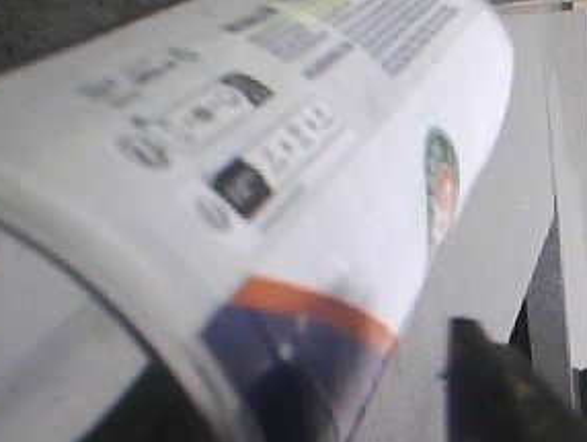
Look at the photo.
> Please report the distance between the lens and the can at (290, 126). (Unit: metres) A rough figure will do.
I'd estimate 0.14 metres.
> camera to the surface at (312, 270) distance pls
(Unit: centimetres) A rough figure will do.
About 12 centimetres from the camera.
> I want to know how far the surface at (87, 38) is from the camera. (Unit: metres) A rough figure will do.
I'd estimate 0.21 metres.
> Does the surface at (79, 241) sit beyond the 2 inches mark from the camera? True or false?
True
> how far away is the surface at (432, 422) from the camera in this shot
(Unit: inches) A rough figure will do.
Estimated at 18 inches.
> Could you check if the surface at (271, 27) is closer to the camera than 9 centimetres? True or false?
False
